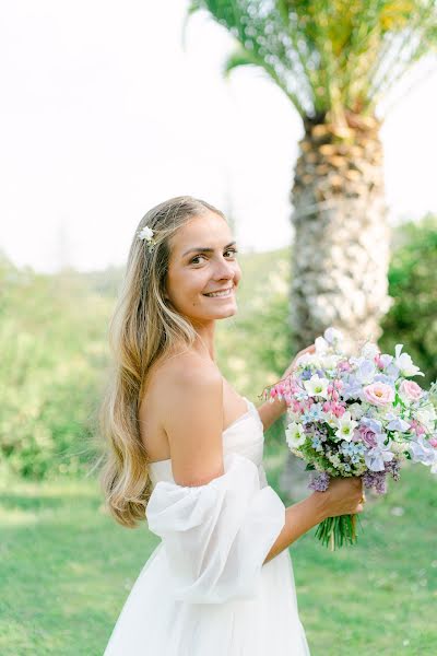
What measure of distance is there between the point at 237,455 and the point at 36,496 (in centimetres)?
642

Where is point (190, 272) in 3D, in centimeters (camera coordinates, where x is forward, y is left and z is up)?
(247, 8, 17)

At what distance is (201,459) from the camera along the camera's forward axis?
2.26 meters

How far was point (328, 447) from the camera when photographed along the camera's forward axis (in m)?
2.38

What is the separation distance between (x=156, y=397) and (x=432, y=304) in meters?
8.47

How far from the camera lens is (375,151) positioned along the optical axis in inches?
277

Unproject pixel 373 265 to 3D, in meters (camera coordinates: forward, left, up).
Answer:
(7.20, -1.37, 0.56)

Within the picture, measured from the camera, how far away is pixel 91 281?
12.1 m

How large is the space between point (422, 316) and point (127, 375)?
832 cm

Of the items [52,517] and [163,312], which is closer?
[163,312]

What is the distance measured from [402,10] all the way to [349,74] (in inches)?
25.8

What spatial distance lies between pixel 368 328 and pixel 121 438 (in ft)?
16.8

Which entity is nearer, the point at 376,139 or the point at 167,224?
the point at 167,224

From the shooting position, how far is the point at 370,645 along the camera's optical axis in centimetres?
482

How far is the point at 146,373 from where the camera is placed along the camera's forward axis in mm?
2500

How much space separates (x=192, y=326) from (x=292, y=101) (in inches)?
198

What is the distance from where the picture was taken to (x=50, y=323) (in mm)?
11031

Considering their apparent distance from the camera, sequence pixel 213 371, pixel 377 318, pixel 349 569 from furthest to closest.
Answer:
pixel 377 318, pixel 349 569, pixel 213 371

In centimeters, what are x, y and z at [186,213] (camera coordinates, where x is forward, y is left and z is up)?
(256, 10, 36)

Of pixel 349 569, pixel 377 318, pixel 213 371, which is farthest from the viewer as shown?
pixel 377 318

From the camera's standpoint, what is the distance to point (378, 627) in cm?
509

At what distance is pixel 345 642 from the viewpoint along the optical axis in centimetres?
487
